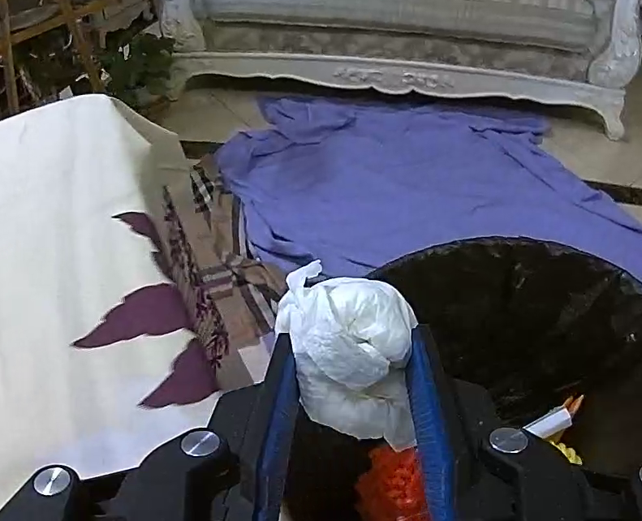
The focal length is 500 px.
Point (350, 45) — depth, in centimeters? 147.0 centimeters
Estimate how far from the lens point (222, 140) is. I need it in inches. 57.9 inches
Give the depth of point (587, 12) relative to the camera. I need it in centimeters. 121.8 centimeters
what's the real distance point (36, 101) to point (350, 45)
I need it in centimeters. 98.1 centimeters
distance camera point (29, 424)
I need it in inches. 6.1 inches
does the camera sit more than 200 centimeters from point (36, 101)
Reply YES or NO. NO
